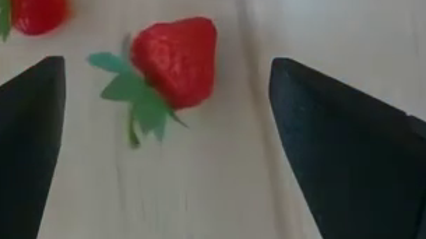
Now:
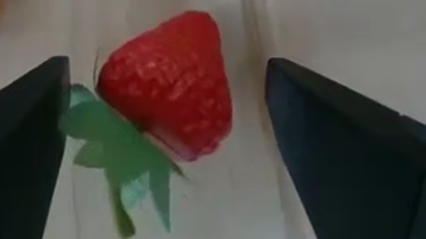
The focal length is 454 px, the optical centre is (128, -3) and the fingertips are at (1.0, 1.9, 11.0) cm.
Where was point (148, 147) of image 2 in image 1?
[154, 96]
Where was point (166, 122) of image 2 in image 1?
[168, 85]
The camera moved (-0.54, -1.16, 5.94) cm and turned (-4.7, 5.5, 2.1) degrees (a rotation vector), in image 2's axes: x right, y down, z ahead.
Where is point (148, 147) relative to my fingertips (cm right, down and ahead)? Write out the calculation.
Match in image 1: (154, 96)
Lens distortion: small
Without the rotation = (154, 96) rotated by (4.7, -5.5, -2.1) degrees = (113, 57)
Parallax in y = 57 - 147 = -90 px
Pixels from centre = 57 - (-3) = 60 px
Depth = (focal length × move down - pixels from centre × move ahead) / parallax = (454 × (-1.16) - 60 × 5.94) / (-90) = (-526.64 - 356.4) / (-90) = -883.04 / (-90) = 9.8 cm
Right of the camera = (x - centre x) × depth / focal length = (148 - 128) × 9.8 / 454 = 0.4 cm
Down from the camera = (y - centre y) × depth / focal length = (147 - (-3)) × 9.8 / 454 = 3.2 cm
From the fingertips = (right, down, depth) - fingertips = (0.4, 3.2, 9.8) - (1.0, 1.9, 11.0) = (-0.6, 1.3, -1.2) cm
Between the fingers? yes
